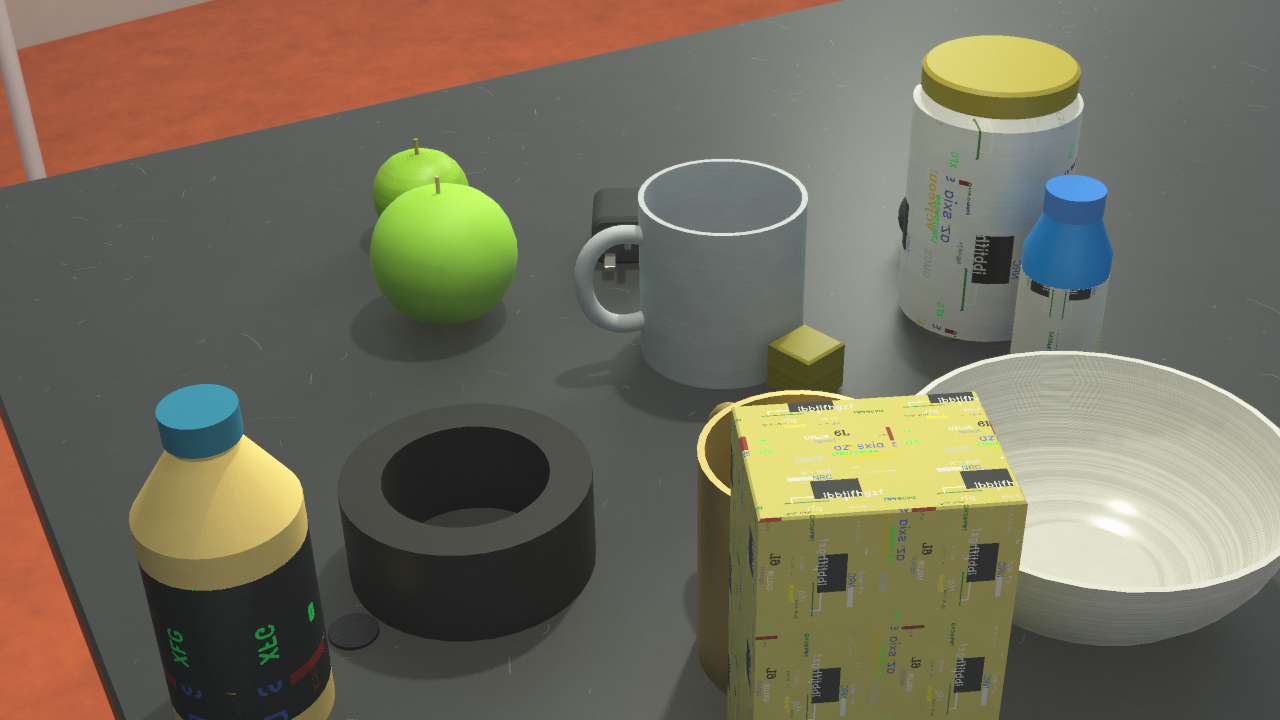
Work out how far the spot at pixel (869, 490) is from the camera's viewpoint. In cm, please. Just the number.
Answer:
53.6
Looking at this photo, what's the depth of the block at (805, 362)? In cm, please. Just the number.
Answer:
84.5
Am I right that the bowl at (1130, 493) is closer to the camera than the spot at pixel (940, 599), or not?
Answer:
no
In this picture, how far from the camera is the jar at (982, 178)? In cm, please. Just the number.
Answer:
84.8
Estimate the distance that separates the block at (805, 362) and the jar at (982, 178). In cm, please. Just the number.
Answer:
13.3
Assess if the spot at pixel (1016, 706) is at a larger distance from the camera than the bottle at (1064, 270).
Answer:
no
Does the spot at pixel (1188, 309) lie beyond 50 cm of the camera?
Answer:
yes
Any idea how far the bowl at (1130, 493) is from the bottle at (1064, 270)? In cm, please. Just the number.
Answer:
12.0
